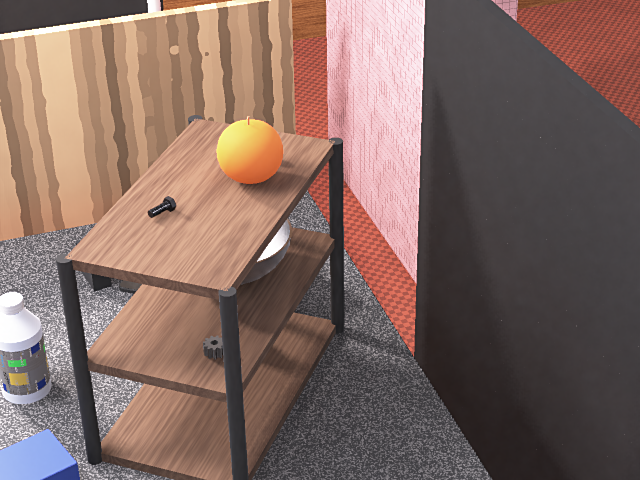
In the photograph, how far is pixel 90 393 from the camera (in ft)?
4.912

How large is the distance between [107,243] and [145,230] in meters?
0.047

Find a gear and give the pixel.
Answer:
(213, 347)

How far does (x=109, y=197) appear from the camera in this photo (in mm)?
2085

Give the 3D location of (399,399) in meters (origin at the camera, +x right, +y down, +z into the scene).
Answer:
(0.103, 0.207, 1.648)

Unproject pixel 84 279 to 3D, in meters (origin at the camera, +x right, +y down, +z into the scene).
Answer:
(-0.351, 0.059, 1.887)

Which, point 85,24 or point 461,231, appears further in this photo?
point 461,231

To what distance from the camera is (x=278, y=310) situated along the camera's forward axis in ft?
5.087

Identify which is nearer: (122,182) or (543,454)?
(543,454)

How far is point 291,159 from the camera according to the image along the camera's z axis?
1572 millimetres

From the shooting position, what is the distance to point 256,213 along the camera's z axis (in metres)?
1.468

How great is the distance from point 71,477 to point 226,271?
34.1 cm

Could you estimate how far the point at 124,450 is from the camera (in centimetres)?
155.6

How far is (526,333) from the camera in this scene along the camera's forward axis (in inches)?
73.95

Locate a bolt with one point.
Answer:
(163, 207)

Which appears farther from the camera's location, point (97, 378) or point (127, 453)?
point (97, 378)

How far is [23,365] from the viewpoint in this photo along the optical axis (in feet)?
5.312

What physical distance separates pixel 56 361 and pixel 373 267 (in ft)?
4.530

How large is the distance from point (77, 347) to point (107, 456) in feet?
0.567
